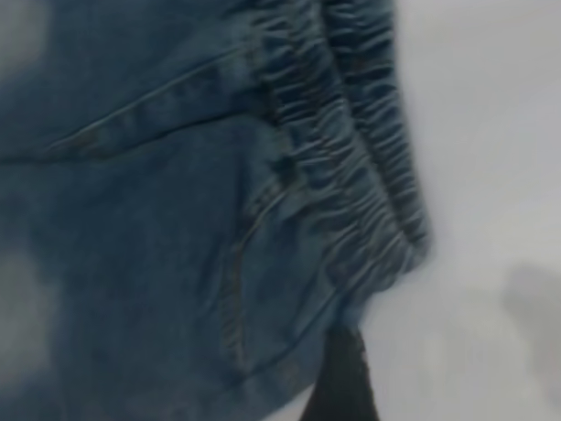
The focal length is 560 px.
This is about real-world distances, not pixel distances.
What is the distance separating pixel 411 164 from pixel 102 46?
0.727ft

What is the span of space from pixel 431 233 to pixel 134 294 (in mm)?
182

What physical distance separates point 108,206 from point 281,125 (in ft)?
0.440

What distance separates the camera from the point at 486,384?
0.843 ft

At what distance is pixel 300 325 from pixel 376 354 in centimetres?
4.1

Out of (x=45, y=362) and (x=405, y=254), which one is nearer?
(x=405, y=254)

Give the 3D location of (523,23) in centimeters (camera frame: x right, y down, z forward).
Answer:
(11.2, -8.6, 25.8)

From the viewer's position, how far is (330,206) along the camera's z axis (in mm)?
277

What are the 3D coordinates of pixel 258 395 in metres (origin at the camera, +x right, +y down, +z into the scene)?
(-0.012, 0.100, 0.302)

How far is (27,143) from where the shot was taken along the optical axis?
39.7 cm

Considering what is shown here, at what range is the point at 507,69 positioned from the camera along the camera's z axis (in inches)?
10.25

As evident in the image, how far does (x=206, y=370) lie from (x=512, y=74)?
22.1 centimetres

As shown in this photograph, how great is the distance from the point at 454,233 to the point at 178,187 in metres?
0.158

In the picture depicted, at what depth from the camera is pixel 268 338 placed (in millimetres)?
297

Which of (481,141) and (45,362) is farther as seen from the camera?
(45,362)

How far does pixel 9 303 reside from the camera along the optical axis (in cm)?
40.3

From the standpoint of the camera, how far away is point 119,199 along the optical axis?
35.1cm

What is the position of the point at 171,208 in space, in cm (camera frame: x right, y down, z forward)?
(-6.5, -0.1, 33.1)

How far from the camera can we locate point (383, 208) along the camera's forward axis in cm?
26.5

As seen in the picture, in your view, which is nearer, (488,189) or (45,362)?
(488,189)

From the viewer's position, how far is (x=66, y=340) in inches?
14.69
